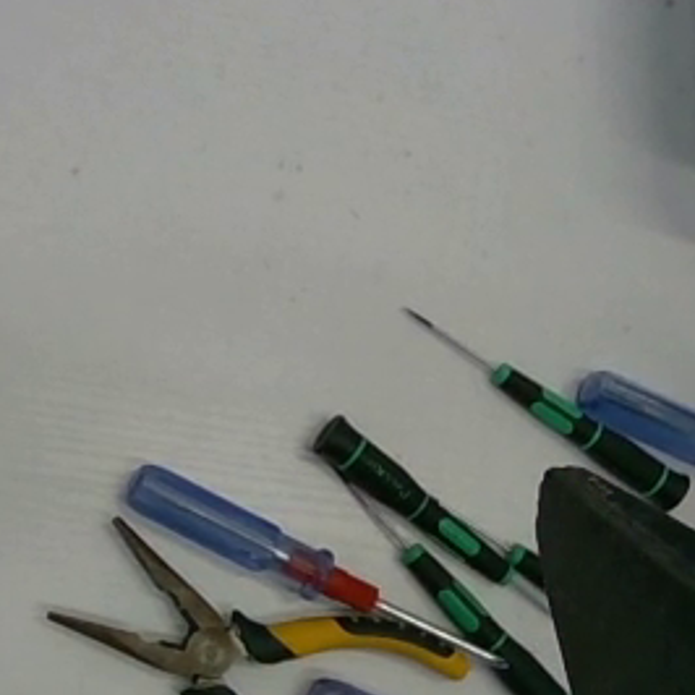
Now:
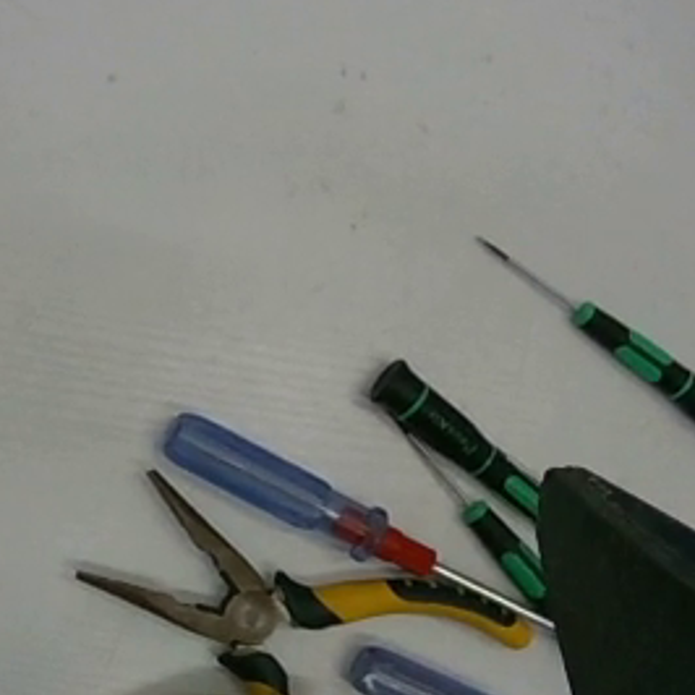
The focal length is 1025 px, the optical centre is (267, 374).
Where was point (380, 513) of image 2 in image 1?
[326, 554]
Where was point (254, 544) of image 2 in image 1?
[212, 585]
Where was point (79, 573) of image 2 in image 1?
[50, 614]
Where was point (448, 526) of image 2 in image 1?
[387, 567]
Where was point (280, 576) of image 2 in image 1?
[237, 614]
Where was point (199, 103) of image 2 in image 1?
[154, 191]
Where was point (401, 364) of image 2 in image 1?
[340, 419]
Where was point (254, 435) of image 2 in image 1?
[209, 486]
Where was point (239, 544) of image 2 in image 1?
[197, 585]
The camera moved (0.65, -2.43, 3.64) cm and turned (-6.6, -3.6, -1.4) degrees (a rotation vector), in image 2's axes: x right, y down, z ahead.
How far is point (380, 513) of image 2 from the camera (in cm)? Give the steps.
In image 1: (326, 554)
Lens distortion: small
With the camera's turn undone = (326, 554) rotated by (6.6, 3.6, 1.4) degrees = (387, 437)
Parallax in y = 437 - 513 = -76 px
Pixels from centre = 437 - 374 = 63 px
Depth = (focal length * move down - pixels from centre * move ahead) / parallax = (1025 * (-2.43) - 63 * 3.64) / (-76) = (-2490.75 - 229.32) / (-76) = -2720.07 / (-76) = 35.8 cm
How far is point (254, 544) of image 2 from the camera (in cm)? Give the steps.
In image 1: (212, 585)
Lens distortion: small
With the camera's turn undone = (212, 585) rotated by (6.6, 3.6, 1.4) degrees = (273, 463)
Parallax in y = 463 - 544 = -81 px
Pixels from centre = 463 - 374 = 89 px
Depth = (focal length * move down - pixels from centre * move ahead) / parallax = (1025 * (-2.43) - 89 * 3.64) / (-81) = (-2490.75 - 323.96) / (-81) = -2814.71 / (-81) = 34.7 cm
